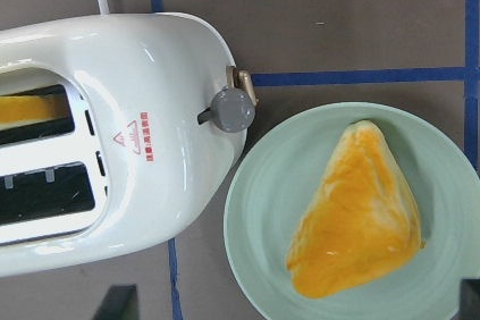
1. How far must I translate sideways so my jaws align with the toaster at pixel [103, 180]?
About 9.1 centimeters to the left.
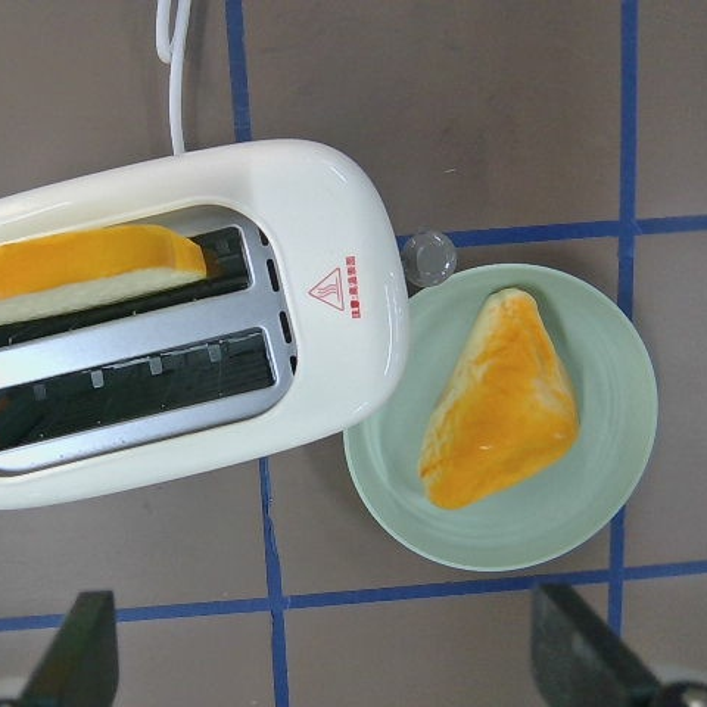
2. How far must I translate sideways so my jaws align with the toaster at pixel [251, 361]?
About 2.0 centimeters to the left.
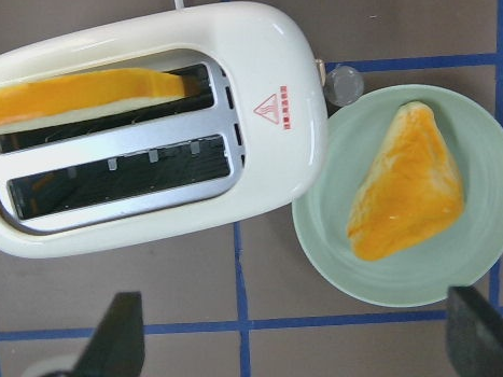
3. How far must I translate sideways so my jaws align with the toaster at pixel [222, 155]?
About 3.2 centimeters to the left.
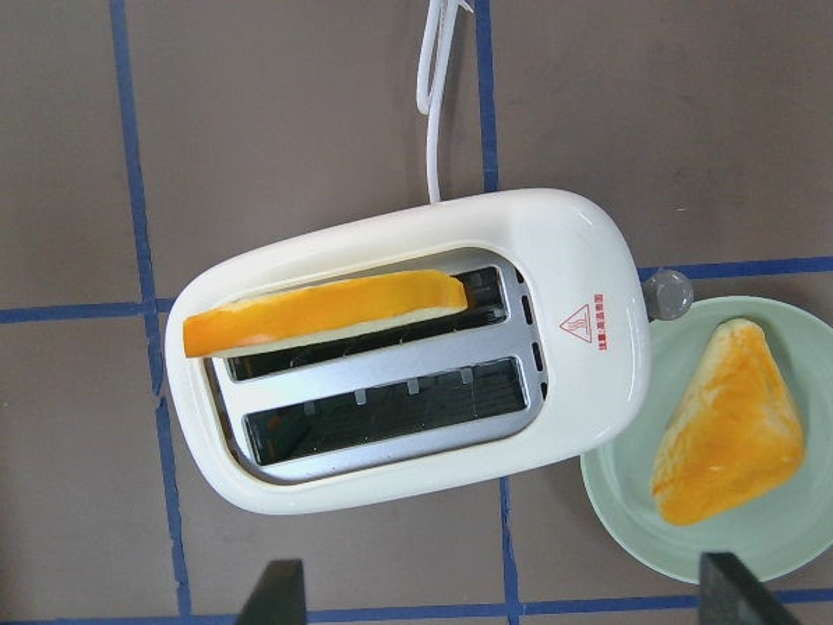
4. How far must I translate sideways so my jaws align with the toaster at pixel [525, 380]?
About 2.2 centimeters to the right.
